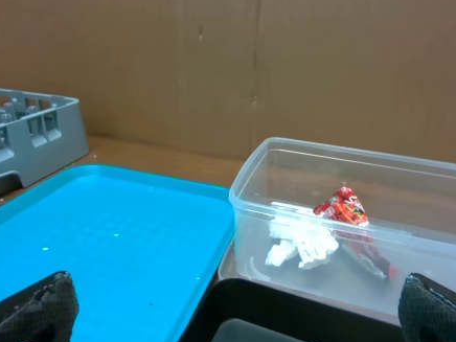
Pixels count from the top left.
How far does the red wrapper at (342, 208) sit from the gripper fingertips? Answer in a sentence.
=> From the end effector fingertips to the red wrapper at (342, 208) it is 13.9 in.
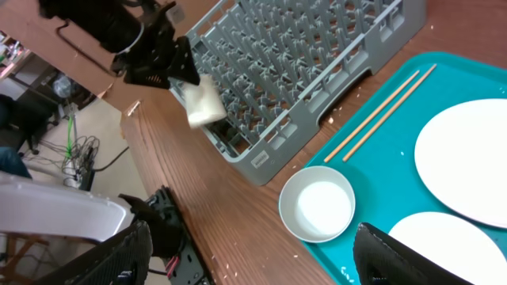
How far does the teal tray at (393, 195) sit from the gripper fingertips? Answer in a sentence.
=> From the end effector fingertips to the teal tray at (393, 195) it is 14.8 in.
